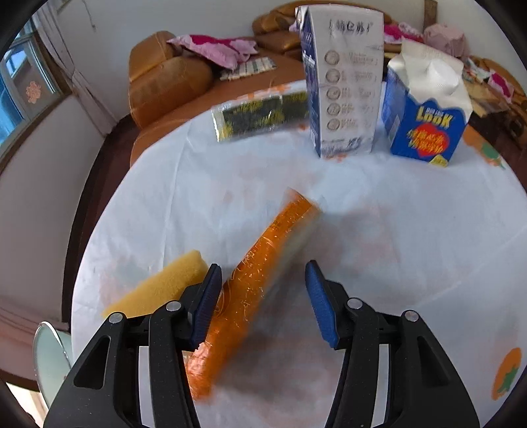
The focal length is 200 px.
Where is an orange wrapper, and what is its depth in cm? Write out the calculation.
Location: (260, 267)
Edges: (224, 282), (260, 304)
Size in pixels = √((260 - 224)² + (304 - 282)²) = 42 px
Actual size ≈ 2.3 cm
Distance = focal length × actual size / size in pixels = 200 × 2.3 / 42 = 11.0 cm
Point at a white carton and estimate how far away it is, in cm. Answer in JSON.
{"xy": [346, 79], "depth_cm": 10.8}
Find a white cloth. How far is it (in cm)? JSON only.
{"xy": [395, 230], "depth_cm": 12.3}
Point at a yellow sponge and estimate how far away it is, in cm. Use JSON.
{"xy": [158, 286], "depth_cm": 10.4}
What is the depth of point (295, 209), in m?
0.12
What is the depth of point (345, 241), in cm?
12.9
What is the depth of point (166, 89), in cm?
75.8
